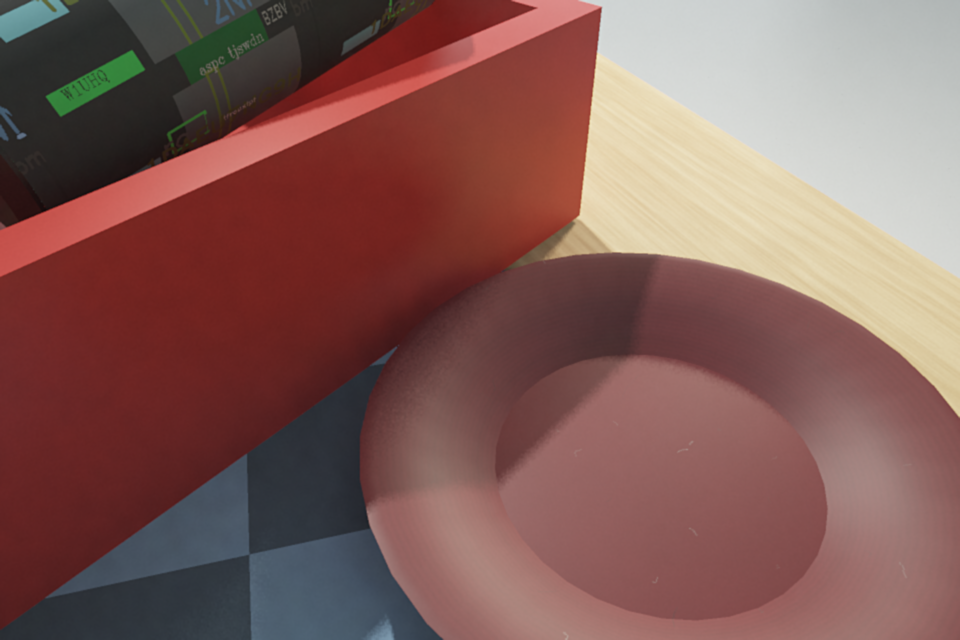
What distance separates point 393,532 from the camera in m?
0.153

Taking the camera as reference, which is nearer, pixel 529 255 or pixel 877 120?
pixel 529 255

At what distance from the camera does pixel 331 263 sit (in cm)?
18.4

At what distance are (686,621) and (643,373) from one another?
7.2cm

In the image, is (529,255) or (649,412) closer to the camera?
(649,412)

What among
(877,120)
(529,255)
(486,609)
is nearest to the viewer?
(486,609)

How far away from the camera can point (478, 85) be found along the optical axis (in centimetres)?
19.8

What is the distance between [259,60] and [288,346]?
0.069m

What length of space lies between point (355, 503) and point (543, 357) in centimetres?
6.5

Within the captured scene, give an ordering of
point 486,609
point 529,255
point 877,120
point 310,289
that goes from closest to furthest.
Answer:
point 486,609 < point 310,289 < point 529,255 < point 877,120

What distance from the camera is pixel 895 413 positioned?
18.3 cm

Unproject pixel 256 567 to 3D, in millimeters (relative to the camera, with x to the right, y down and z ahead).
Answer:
(-50, 55, 166)

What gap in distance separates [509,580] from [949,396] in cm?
14.1

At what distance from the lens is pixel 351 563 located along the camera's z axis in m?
0.167

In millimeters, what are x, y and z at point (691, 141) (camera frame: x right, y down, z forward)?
(92, -78, 323)

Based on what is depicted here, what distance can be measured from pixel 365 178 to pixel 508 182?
6.2 cm

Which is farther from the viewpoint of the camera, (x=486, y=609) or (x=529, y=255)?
(x=529, y=255)

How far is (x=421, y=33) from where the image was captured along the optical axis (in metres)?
0.263

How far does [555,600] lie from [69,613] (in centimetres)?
10.3

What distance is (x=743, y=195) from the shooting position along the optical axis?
0.290 metres

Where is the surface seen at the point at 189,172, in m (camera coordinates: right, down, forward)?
(-0.059, -0.030, 0.150)

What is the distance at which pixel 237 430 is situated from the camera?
0.184 m

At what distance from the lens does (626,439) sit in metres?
0.189
